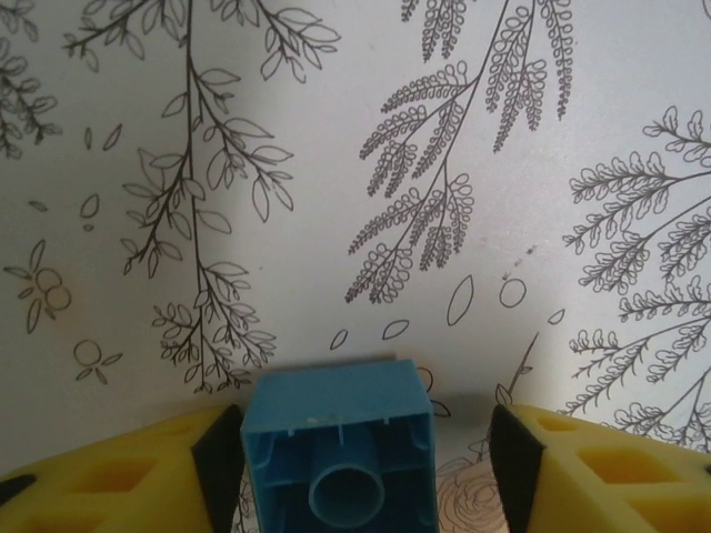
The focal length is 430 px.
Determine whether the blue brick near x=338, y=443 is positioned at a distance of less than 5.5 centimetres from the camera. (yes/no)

no

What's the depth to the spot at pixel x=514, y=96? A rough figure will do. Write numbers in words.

eight centimetres

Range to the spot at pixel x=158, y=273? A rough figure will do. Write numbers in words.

nine centimetres

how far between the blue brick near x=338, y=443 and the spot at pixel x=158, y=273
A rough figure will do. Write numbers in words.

five centimetres

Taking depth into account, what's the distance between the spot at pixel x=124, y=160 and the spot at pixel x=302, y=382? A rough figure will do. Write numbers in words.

five centimetres

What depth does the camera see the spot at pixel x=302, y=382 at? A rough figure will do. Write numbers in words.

eight centimetres

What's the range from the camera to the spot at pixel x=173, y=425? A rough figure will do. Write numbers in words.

eight centimetres

